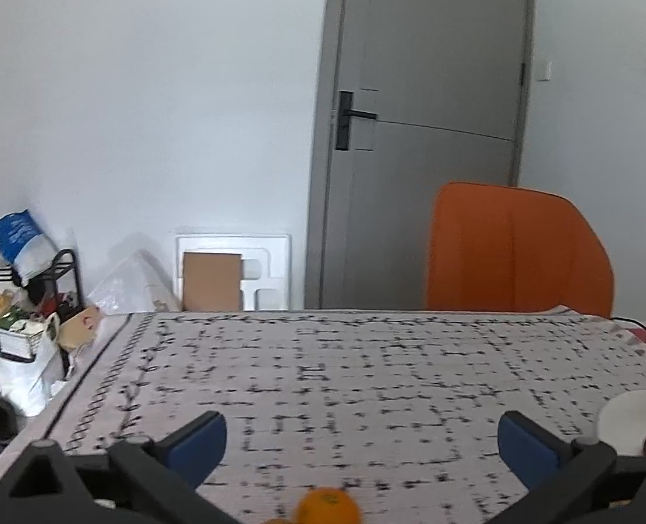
Prompt: What's the camera's distance to the point at 22,335? Answer in m. Roughly is fine. Number only.
Response: 1.29

Prompt: Can the camera see the orange right now? (Y/N)
Response: Y

Prompt: Estimate the real-world distance between the point at 139,225 and the point at 487,395. Answer in m. Roughly is fine. Number only.
Response: 1.62

